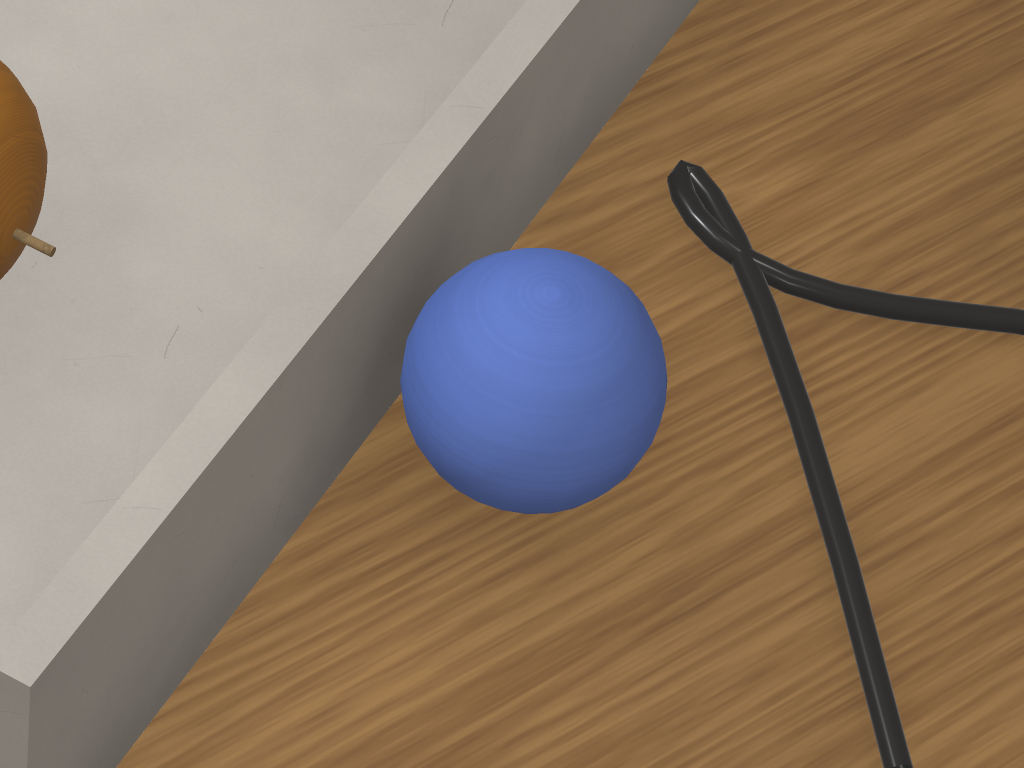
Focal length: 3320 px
Check whether the spot at pixel <687, 69> lies at a greater depth than the ball at <533, 380>. True or false?
true
Check whether the spot at pixel <467, 409> lies at a greater depth than the spot at pixel <874, 165>. True or false?
false
I'd like the distance from the camera to the spot at pixel <987, 366>. Use mm. Just the number.
827
Work out how far the spot at pixel <64, 314> is from the camera's viewpoint. Use mm. Just the number.
794
Determine the distance from the spot at pixel <467, 409> to the ball at <533, 380>. Use mm. Just the number.
17
